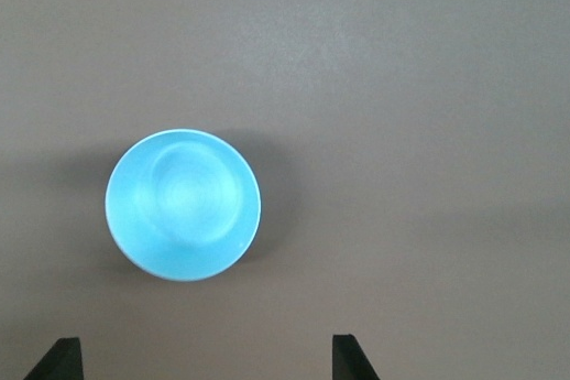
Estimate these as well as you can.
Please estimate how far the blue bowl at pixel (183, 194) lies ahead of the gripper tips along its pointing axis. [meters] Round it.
about 0.22 m
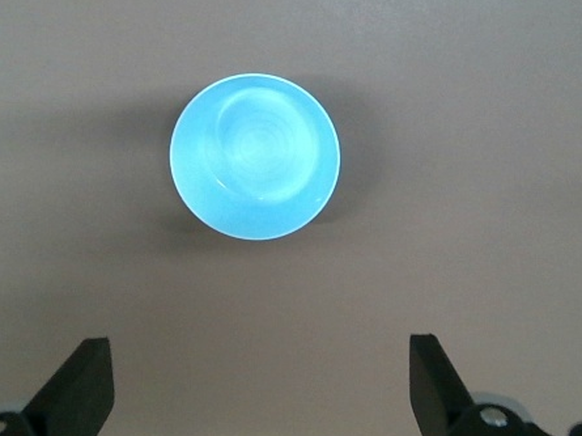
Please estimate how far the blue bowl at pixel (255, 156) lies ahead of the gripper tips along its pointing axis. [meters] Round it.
about 0.24 m
